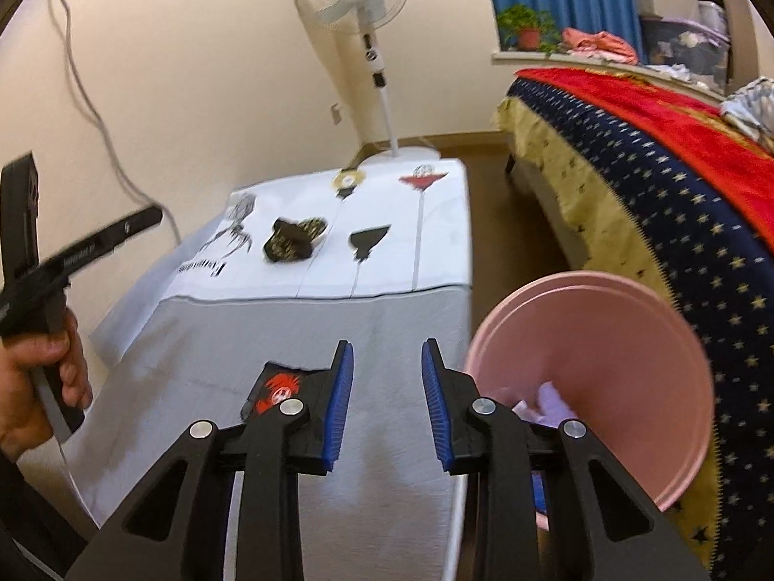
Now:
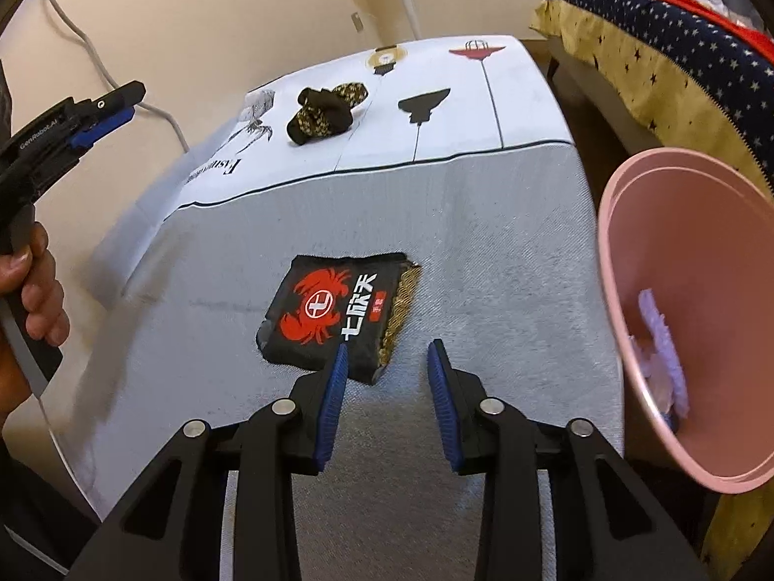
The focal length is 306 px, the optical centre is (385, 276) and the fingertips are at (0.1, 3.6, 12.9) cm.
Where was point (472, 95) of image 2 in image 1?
[405, 234]
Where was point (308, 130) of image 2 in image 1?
[279, 254]
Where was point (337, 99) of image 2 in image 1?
[302, 233]
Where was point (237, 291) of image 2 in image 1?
[225, 378]
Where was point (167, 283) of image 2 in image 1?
[168, 361]
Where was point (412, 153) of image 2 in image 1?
[351, 288]
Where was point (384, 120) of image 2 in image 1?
[337, 252]
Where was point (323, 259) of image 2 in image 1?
[284, 367]
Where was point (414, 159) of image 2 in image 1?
[351, 294]
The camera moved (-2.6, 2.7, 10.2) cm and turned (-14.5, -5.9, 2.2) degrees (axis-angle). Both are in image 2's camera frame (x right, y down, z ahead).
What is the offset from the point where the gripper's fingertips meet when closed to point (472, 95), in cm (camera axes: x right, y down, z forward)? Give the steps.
Match in image 1: (405, 234)
Lens distortion: too large to triangulate
Depth by eye ≈ 24.6 cm
Right of the camera ≈ 8.3 cm
Down from the camera ≈ -17.4 cm
From the fingertips = (right, down, depth) - fingertips = (8.3, -17.4, 24.6) - (0.1, 3.6, 12.9) = (8.2, -21.0, 11.7) cm
Would the fingertips close on that exact spot? no
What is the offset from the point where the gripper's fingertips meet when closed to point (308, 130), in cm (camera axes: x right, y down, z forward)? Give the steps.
Match in image 1: (279, 254)
Lens distortion: too large to triangulate
Depth by eye ≈ 28.7 cm
Right of the camera ≈ -8.1 cm
Down from the camera ≈ -15.3 cm
From the fingertips = (right, down, depth) - fingertips = (-8.1, -15.3, 28.7) - (0.1, 3.6, 12.9) = (-8.2, -18.9, 15.8) cm
Would the fingertips close on that exact spot? no
